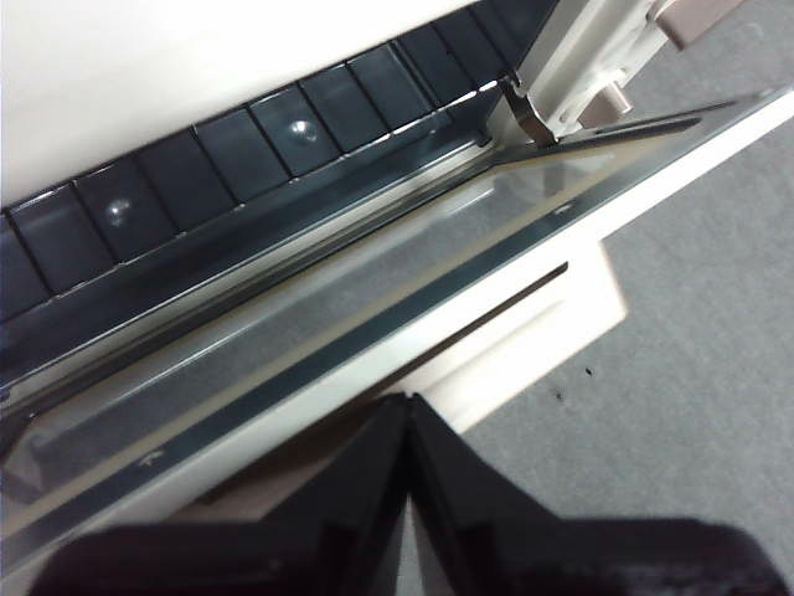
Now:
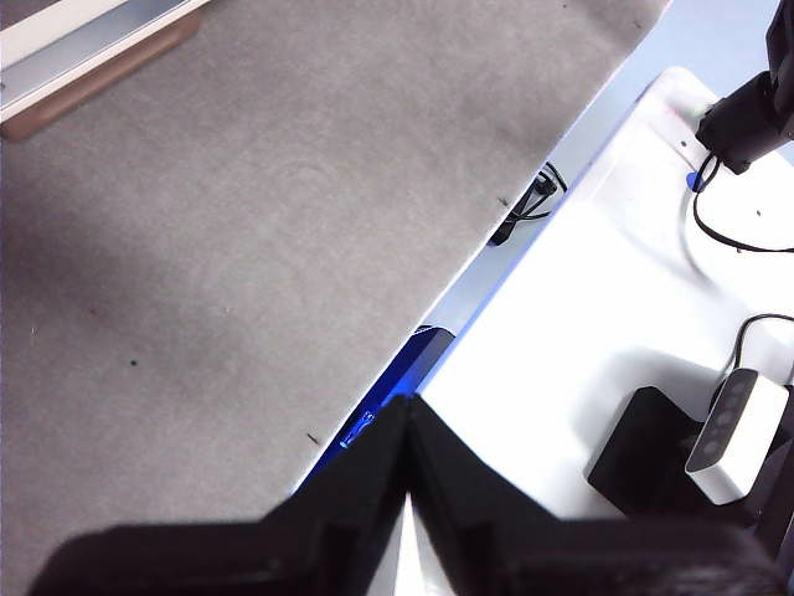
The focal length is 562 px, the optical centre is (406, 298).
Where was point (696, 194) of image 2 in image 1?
out of view
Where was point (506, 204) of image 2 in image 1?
out of view
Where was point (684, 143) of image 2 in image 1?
out of view
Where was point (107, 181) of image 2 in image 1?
out of view
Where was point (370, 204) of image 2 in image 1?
out of view
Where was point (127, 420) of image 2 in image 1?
out of view
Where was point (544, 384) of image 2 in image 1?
out of view
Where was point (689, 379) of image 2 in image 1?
out of view
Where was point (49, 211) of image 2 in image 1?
out of view
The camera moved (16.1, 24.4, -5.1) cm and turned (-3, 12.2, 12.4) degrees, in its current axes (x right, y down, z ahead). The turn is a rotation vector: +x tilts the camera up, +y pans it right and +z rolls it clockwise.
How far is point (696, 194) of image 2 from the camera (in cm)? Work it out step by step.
Same point in image 1: out of view, so can't triangulate
Estimated depth: about 49.1 cm
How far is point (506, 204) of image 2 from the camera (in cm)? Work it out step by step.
Same point in image 1: out of view, so can't triangulate
Estimated depth: about 42.3 cm
